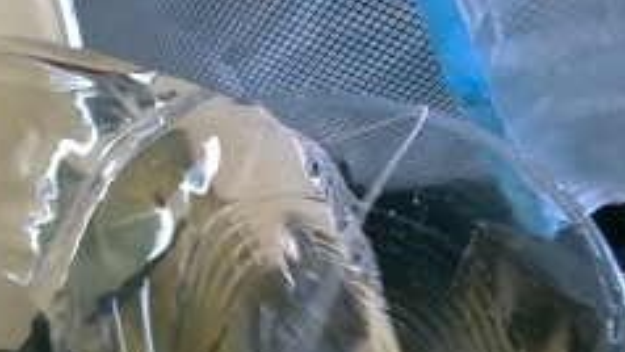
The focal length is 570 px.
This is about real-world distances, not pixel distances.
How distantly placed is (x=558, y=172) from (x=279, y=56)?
0.428 ft

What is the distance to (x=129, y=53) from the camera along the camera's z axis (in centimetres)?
27.0

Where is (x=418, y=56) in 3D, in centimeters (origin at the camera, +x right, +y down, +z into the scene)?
(4.2, -4.8, 23.9)

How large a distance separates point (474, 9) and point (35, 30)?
0.485 feet

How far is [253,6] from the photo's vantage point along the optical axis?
0.820ft

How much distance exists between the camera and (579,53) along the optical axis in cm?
20.5

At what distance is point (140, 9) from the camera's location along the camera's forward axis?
0.267 m

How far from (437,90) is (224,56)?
9.4 cm

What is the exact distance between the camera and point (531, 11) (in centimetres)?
20.2

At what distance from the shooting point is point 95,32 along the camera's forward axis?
27.3cm

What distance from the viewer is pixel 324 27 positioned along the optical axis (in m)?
0.244

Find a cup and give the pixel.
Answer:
(516,327)

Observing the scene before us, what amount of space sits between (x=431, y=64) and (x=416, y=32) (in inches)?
0.55

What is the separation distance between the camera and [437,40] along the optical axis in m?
0.204

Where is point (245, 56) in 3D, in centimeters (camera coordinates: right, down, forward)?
(-3.0, -5.3, 25.8)
